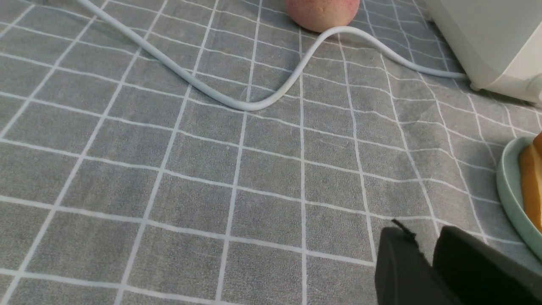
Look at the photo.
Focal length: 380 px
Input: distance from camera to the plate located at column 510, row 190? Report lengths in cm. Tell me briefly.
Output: It's roughly 30.5 cm from the lens.
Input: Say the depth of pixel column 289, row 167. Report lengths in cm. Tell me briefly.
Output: Pixel column 289, row 167 sits about 27.9 cm away.
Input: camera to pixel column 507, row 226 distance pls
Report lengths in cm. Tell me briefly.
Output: Approximately 29.9 cm.
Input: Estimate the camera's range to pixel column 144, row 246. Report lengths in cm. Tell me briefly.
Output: I'd say 20.1 cm.
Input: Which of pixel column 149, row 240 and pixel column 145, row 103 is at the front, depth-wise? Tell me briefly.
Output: Pixel column 149, row 240 is the nearer one.
